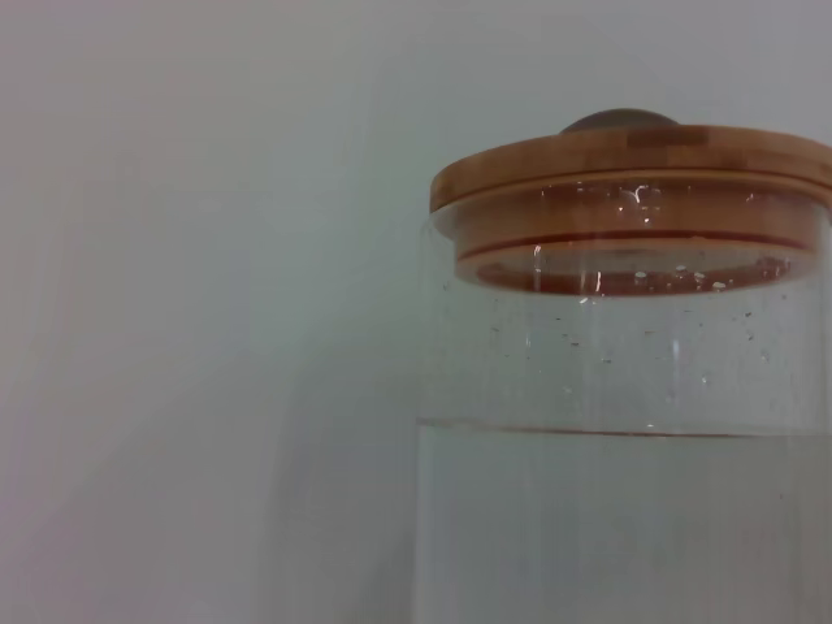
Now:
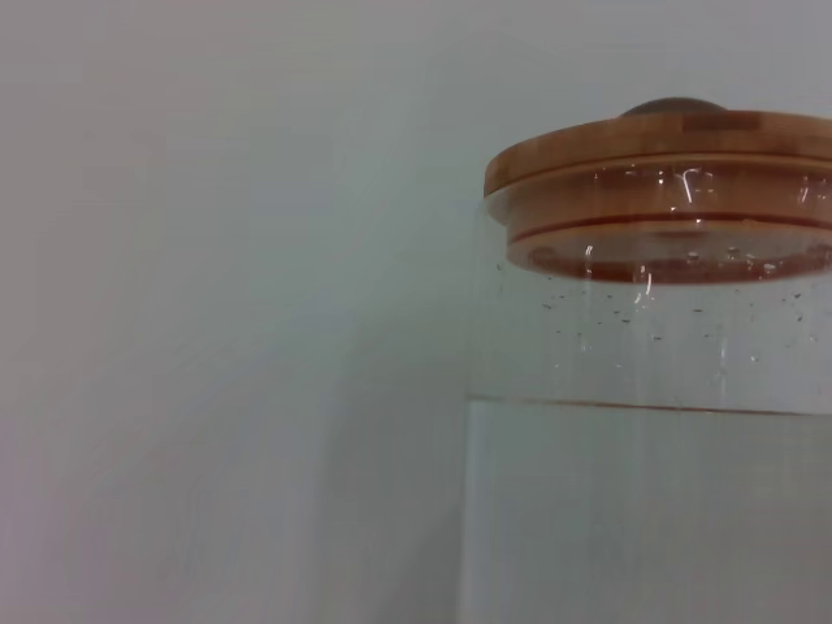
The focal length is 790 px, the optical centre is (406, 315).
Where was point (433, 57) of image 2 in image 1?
[377, 67]
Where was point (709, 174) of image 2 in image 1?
[656, 191]
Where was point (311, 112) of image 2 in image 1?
[251, 124]
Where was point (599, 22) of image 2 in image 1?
[545, 30]
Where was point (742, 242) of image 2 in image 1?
[691, 259]
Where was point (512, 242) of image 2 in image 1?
[460, 259]
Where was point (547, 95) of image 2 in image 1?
[495, 105]
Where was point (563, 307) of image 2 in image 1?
[512, 328]
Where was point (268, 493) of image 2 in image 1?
[214, 523]
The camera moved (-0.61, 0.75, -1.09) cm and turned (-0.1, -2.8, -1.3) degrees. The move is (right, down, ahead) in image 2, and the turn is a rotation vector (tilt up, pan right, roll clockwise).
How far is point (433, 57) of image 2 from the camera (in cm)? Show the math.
Match in image 1: (377, 67)
Lens distortion: small
With the camera's turn undone = (377, 67) rotated by (0.1, 2.8, 1.3) degrees = (421, 65)
Disparity in x = 421 − 433 = -12 px
Pixels from centre = 421 − 406 = 15 px
Depth = (focal length × move right − pixels from centre × move ahead) / disparity = (790 × (-0.61) − 15 × (-1.09)) / (-12) = (-481.9 − (-16.35)) / (-12) = -465.55 / (-12) = 38.8 cm
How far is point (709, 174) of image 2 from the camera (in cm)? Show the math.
Match in image 1: (656, 191)
Lens distortion: small
With the camera's turn undone = (656, 191) rotated by (0.1, 2.8, 1.3) degrees = (702, 194)
Disparity in y = 194 − 174 = 20 px
Pixels from centre = 194 − 315 = -121 px
Depth = (focal length × move down − pixels from centre × move ahead) / disparity = (790 × 0.75 − (-121) × (-1.09)) / 20 = (592.5 − 131.89) / 20 = 460.61 / 20 = 23.0 cm
